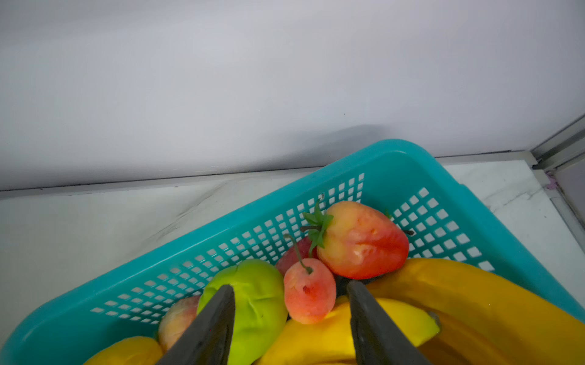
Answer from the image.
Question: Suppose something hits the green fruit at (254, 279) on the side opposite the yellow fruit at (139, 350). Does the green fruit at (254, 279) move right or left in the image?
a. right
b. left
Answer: b

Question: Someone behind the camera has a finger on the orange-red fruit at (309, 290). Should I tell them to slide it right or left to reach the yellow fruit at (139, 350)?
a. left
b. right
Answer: a

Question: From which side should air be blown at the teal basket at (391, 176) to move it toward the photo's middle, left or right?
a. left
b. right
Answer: b

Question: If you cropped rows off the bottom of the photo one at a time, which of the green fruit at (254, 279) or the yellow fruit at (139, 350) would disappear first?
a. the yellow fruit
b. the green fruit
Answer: a

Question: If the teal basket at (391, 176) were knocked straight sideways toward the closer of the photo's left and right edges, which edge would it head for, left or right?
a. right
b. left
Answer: a

